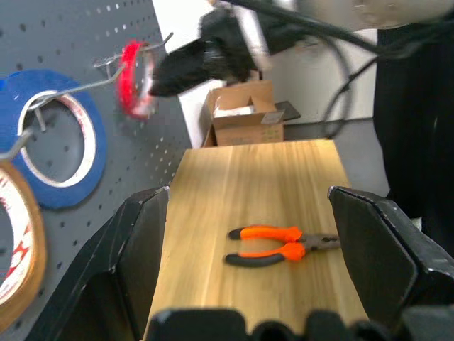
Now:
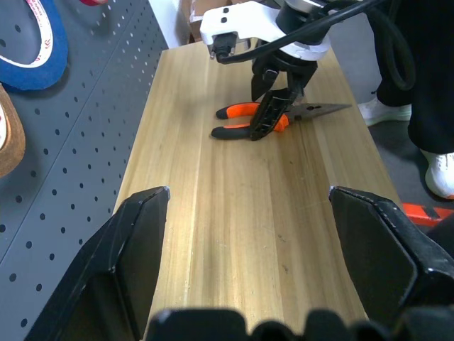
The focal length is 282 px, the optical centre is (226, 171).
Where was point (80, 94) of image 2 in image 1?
[105, 202]
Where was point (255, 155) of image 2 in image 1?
[267, 284]
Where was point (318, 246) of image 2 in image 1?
out of view
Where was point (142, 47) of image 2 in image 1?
[168, 149]
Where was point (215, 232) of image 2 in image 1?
out of view
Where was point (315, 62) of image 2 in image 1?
hidden
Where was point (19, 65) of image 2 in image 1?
[58, 185]
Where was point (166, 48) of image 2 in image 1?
[190, 148]
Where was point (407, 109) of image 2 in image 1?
[415, 220]
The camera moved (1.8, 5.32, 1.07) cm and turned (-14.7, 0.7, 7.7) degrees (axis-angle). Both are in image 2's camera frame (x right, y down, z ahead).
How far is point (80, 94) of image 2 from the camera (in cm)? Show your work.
Same point in image 1: (105, 202)
Lens distortion: small
With the camera's turn undone = (105, 202) rotated by (14.7, -0.7, -7.7) degrees = (102, 146)
Disparity in y = 146 - 94 = 52 px
Pixels from centre = 146 - 171 = -25 px
Depth = (focal length * move down - pixels from centre * move ahead) / disparity = (282 * 5.32 - (-25) * 1.07) / 52 = (1500.24 - (-26.75)) / 52 = 1526.99 / 52 = 29.4 cm
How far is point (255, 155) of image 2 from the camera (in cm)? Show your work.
Same point in image 1: (267, 284)
Lens distortion: small
With the camera's turn undone = (267, 284) rotated by (14.7, -0.7, -7.7) degrees = (270, 201)
Disparity in y = 201 - 155 = 46 px
Pixels from centre = 201 - 171 = 30 px
Depth = (focal length * move down - pixels from centre * move ahead) / disparity = (282 * 5.32 - 30 * 1.07) / 46 = (1500.24 - 32.1) / 46 = 1468.14 / 46 = 31.9 cm
